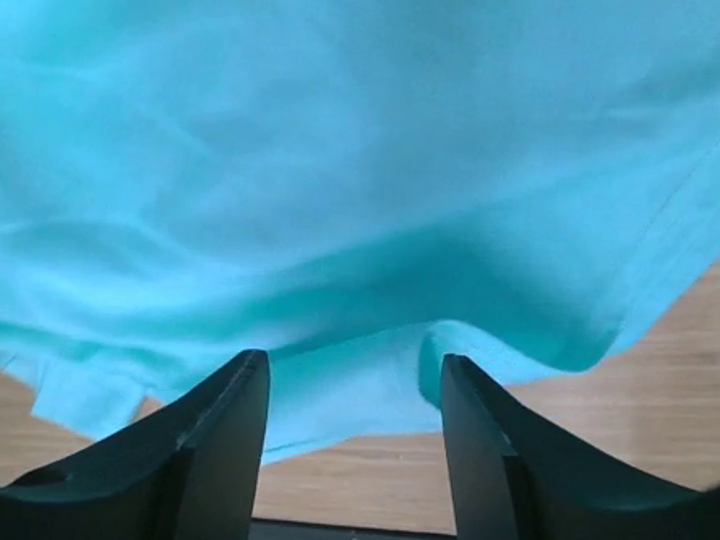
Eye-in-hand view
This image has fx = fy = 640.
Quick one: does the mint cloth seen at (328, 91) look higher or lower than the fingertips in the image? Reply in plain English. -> The mint cloth seen at (328, 91) is higher in the image.
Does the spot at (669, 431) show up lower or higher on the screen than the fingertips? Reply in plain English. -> In the image, the spot at (669, 431) appears lower than the fingertips.
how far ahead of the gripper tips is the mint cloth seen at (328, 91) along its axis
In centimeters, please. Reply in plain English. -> The axial distance from the jaws to the mint cloth seen at (328, 91) is 10.3 cm.
